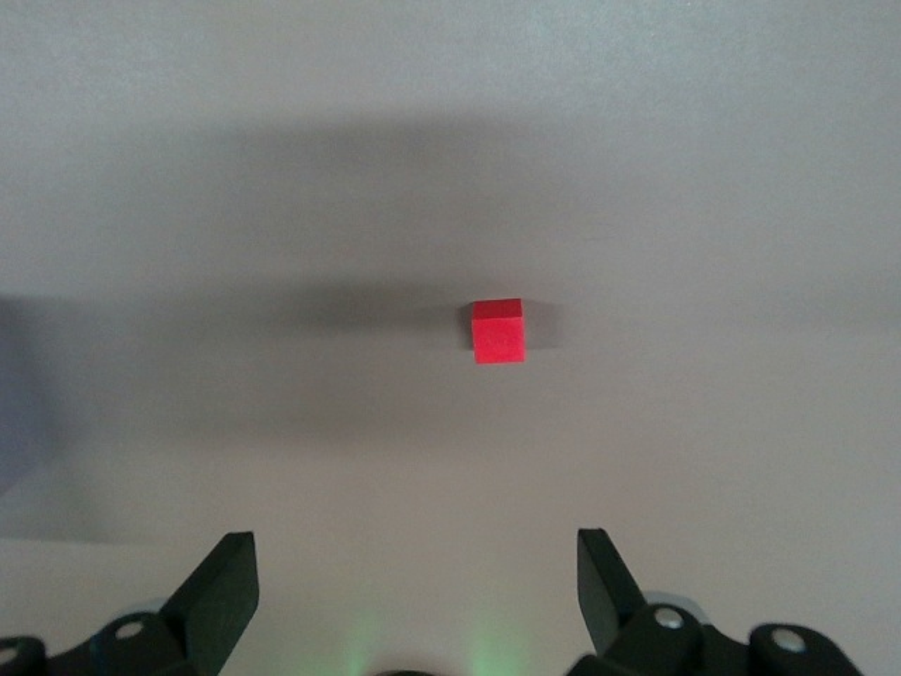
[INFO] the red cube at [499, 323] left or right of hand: right
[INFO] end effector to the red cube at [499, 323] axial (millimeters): 220
